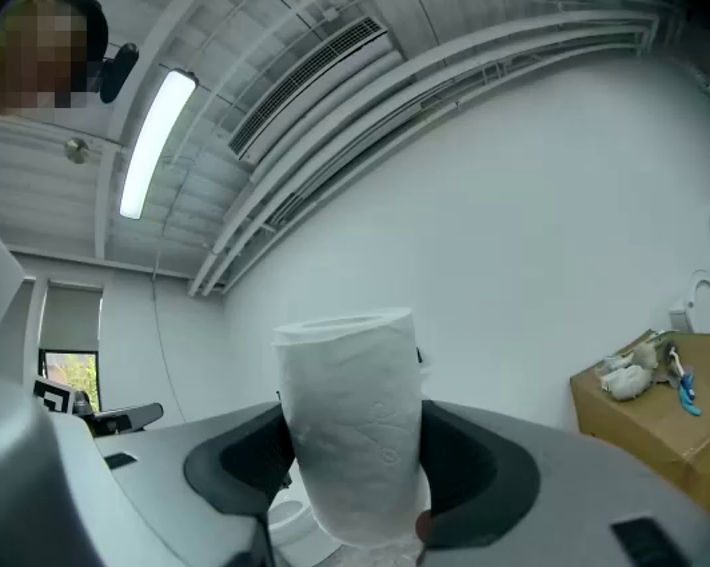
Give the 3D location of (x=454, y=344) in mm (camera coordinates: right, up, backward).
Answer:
(569, -344, -1048)

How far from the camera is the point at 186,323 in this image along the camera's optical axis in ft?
6.727

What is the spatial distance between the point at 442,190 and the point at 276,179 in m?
1.205

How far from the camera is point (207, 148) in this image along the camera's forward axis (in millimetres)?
1289

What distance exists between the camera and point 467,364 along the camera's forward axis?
0.989m

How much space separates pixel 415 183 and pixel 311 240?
1001 millimetres

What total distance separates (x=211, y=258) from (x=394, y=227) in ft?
6.131

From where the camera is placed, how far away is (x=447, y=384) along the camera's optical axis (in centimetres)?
102.4

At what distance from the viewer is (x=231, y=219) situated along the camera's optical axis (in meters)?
1.646

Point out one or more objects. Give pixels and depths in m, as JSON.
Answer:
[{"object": "roll", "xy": [354, 411], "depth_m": 0.075}]

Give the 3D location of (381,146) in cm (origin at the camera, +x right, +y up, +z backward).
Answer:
(21.7, 115.6, -152.2)

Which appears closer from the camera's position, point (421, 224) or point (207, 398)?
point (421, 224)

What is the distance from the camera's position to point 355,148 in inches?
59.16

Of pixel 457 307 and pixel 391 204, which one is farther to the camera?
pixel 391 204

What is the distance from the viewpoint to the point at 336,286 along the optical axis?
1.566 meters

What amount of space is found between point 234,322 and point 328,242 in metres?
1.798

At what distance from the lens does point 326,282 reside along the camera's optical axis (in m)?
1.629

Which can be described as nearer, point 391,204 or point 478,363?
point 478,363
